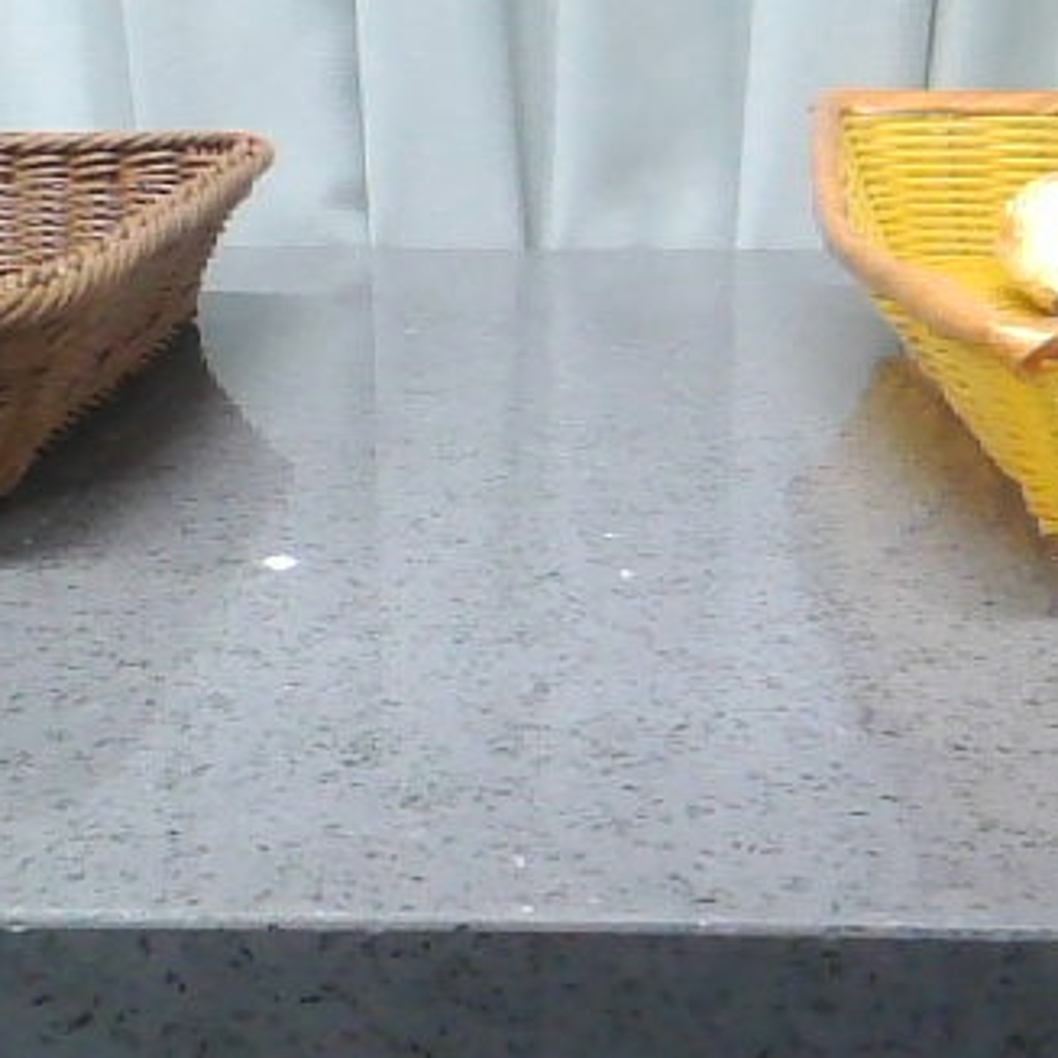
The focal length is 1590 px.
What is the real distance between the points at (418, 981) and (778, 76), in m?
0.667
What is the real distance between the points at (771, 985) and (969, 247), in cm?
49.8
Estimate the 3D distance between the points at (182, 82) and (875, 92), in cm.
34.7
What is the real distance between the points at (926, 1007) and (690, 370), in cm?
65.7
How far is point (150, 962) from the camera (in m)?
0.253
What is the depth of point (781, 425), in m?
0.859
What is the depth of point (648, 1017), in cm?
25.6
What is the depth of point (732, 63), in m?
0.822
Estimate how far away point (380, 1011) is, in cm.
25.7
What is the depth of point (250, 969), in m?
0.253
